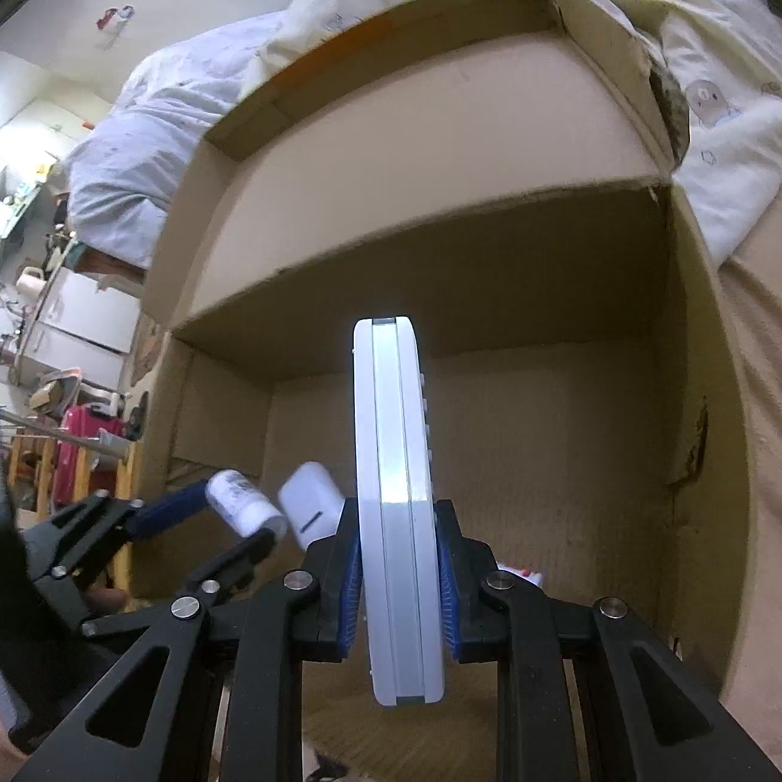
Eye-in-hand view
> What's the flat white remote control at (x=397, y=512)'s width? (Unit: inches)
roughly 0.8 in
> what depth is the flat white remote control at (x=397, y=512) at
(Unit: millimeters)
roughly 97 mm
